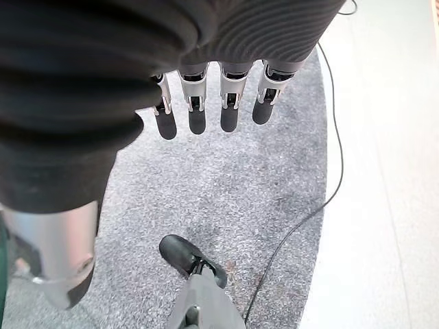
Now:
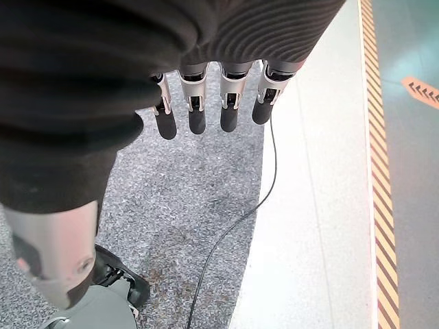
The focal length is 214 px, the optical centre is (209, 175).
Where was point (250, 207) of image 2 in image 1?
[316, 205]
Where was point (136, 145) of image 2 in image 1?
[204, 149]
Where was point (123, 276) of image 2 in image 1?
[205, 264]
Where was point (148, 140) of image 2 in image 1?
[214, 144]
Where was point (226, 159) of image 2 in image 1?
[288, 158]
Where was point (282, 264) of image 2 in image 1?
[353, 262]
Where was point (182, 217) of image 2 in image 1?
[249, 214]
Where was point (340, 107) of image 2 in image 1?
[413, 95]
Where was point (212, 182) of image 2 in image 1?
[276, 181]
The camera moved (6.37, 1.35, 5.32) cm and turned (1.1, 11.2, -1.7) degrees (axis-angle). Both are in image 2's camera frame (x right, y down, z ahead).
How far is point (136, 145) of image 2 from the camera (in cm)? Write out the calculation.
Match in image 1: (204, 149)
Lens distortion: small
With the camera's turn undone = (204, 149) rotated by (-1.1, -11.2, 1.7) degrees = (162, 152)
Parallax in x = 162 - 136 = 26 px
Pixels from centre = 162 - 209 = -47 px
Depth = (focal length * move right - pixels from centre * move ahead) / parallax = (214 * 6.37 - (-47) * 5.32) / 26 = (1363.18 - (-250.04)) / 26 = 1613.22 / 26 = 62.0 cm
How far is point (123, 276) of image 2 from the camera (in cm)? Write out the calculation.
Match in image 1: (205, 264)
Lens distortion: small
With the camera's turn undone = (205, 264) rotated by (-1.1, -11.2, 1.7) degrees = (159, 270)
Parallax in x = 159 - 123 = 36 px
Pixels from centre = 159 - 209 = -50 px
Depth = (focal length * move right - pixels from centre * move ahead) / parallax = (214 * 6.37 - (-50) * 5.32) / 36 = (1363.18 - (-266)) / 36 = 1629.18 / 36 = 45.3 cm
